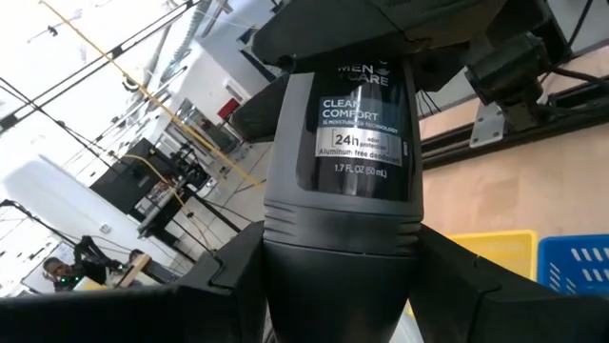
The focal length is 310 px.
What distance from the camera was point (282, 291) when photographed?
0.081m

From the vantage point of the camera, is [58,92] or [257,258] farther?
[58,92]

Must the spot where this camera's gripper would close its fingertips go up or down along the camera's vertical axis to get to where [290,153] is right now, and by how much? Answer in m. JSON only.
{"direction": "up", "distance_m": 0.025}

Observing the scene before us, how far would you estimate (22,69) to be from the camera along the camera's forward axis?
9.976 feet

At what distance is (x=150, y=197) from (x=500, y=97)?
109.29 inches

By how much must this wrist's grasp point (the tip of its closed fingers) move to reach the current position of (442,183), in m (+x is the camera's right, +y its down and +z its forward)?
(0.218, -0.005, 0.406)

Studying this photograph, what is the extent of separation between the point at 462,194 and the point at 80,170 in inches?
162.40

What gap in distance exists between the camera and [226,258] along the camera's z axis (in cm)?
7.4

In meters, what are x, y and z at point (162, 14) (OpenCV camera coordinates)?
(-1.743, -1.928, 3.677)

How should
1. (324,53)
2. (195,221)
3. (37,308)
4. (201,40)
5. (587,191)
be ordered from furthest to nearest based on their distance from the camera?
1. (201,40)
2. (195,221)
3. (587,191)
4. (324,53)
5. (37,308)

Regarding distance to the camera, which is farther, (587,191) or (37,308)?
(587,191)

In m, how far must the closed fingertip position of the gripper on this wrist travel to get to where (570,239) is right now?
0.263

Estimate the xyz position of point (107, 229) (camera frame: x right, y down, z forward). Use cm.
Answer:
(-218.5, 59.1, 334.0)

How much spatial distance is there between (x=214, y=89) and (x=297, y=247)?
491.1cm

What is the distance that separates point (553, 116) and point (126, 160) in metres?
2.853

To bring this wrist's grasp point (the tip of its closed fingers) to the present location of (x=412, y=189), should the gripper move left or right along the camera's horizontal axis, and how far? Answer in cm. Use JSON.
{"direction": "right", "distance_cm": 2.0}

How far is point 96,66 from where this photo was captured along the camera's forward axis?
11.557ft

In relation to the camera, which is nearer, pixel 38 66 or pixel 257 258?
pixel 257 258

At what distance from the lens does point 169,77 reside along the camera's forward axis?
4.372 meters

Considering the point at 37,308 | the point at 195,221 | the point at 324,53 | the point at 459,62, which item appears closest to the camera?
the point at 37,308

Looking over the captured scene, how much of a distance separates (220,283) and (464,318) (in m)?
0.052

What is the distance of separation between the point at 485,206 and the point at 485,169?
75 mm

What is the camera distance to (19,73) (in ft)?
9.951

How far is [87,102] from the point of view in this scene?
3558 mm

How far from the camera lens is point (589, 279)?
0.269 meters

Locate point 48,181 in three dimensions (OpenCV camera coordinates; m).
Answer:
(-2.666, 0.066, 3.138)

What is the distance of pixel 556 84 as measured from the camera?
46.0 centimetres
